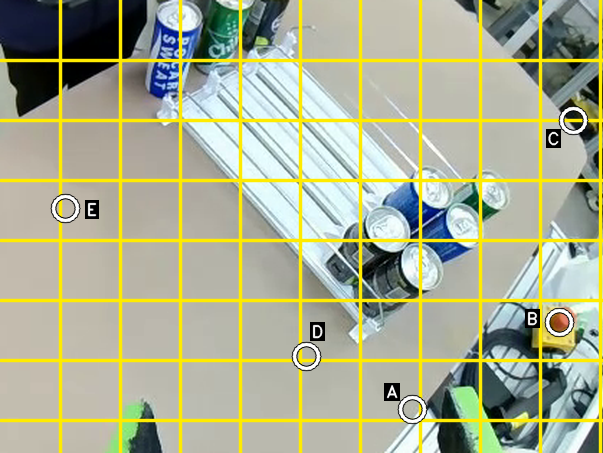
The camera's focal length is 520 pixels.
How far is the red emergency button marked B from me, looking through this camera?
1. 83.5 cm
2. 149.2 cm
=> 1
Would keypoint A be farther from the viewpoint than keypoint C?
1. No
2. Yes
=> 1
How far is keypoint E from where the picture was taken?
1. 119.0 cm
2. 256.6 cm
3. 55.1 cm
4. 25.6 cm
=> 3
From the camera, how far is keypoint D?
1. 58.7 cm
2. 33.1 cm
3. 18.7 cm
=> 1
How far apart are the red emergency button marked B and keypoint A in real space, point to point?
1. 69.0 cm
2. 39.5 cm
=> 2
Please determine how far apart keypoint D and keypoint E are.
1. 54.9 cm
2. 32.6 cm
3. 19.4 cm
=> 2
